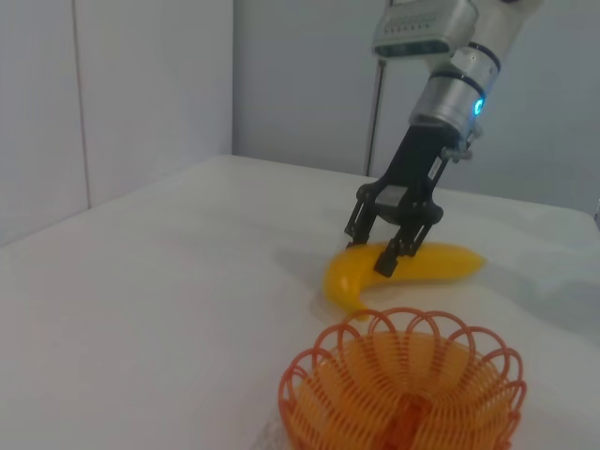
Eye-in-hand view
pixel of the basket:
[404, 384]
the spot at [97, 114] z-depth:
64.6 centimeters.
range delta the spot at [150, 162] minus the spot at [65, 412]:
40.6 centimeters.
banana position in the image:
[442, 265]
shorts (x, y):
Can't see any shorts.
